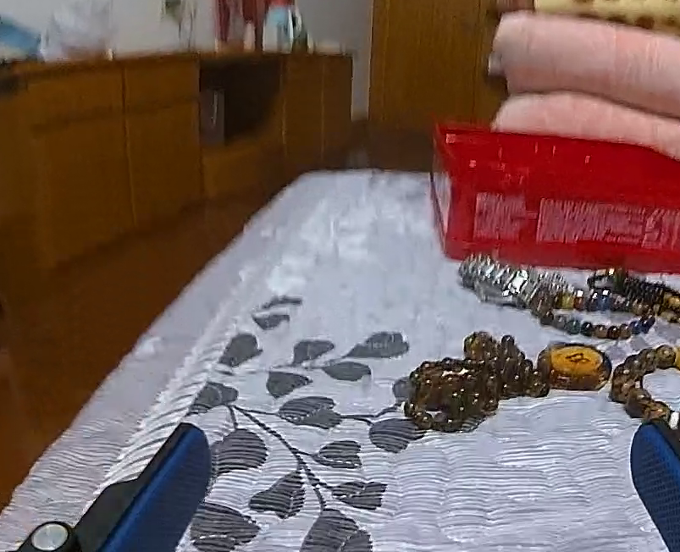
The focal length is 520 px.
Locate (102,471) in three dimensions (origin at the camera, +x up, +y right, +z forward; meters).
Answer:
(-0.070, -0.089, 0.167)

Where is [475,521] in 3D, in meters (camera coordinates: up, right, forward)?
(-0.078, 0.041, 0.148)

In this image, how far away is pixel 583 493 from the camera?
0.154 metres

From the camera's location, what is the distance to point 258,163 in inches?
89.28

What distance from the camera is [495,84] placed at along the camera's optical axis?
3.615 meters

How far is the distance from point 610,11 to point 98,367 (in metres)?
1.430

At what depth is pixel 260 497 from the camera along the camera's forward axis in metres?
0.160

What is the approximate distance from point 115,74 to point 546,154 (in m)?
1.450

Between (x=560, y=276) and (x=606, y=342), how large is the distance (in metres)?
0.068

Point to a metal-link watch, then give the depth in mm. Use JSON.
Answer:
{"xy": [511, 281], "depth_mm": 290}

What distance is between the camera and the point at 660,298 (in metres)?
0.278

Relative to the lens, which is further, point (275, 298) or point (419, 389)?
point (275, 298)

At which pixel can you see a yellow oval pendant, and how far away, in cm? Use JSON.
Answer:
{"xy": [574, 365], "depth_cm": 21.6}

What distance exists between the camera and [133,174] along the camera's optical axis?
1.660 meters

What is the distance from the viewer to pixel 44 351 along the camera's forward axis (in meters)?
1.173

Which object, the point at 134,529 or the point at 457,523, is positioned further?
the point at 457,523

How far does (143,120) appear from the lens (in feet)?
5.401

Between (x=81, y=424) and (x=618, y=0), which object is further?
(x=618, y=0)

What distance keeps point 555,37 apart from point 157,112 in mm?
1315
